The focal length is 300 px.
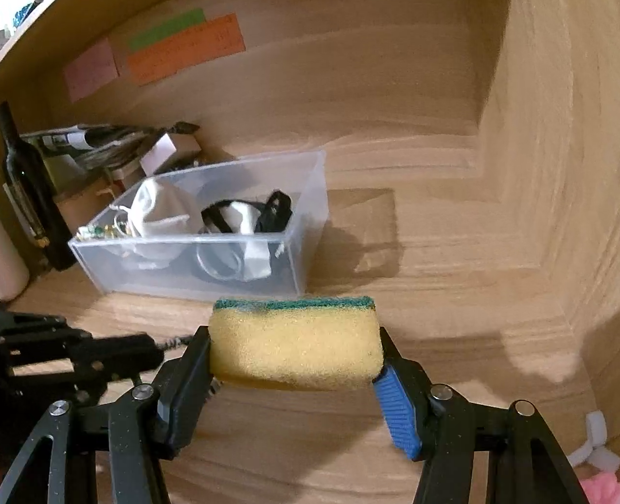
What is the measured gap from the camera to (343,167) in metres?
0.437

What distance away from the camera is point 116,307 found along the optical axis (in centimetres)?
27.0

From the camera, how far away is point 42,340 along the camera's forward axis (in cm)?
12.0

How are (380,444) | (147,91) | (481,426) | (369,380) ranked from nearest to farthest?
(481,426) < (369,380) < (380,444) < (147,91)

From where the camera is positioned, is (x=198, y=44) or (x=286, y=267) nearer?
(x=286, y=267)

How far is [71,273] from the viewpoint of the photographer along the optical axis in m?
0.347

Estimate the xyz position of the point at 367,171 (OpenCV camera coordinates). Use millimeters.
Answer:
(85, -118, 428)

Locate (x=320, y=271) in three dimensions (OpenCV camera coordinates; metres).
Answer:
(0.009, 0.017, 0.268)

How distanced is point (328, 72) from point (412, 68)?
0.115m

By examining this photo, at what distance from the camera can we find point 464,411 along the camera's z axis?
0.213 feet

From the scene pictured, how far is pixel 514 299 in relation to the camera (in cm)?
20.0

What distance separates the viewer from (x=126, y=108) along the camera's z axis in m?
0.414

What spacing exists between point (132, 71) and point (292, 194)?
363mm

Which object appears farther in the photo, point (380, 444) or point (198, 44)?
point (198, 44)

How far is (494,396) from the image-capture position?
14.5 cm

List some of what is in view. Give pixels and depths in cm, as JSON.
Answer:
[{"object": "yellow sponge", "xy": [296, 347], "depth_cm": 9.5}]

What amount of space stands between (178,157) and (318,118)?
8.41 inches

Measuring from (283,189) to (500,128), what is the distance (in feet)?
0.896
